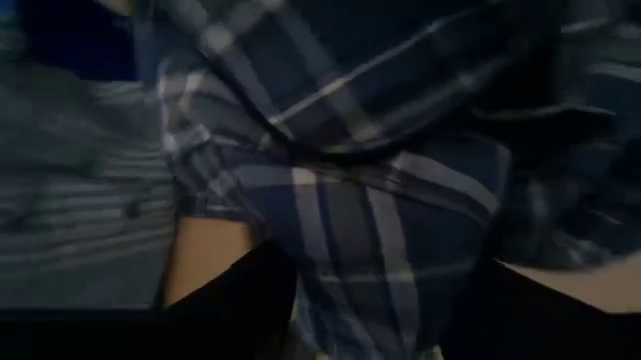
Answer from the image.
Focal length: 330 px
depth of the spot at pixel <31, 144>: 0.336 meters
measured distance the spot at pixel <110, 128> to the spot at pixel <452, 299>: 0.477 meters
the spot at pixel <452, 299> camera range: 0.076 meters
the spot at pixel <110, 128> z distance from camera: 0.423 meters
depth to the spot at pixel <14, 263>: 0.320 meters
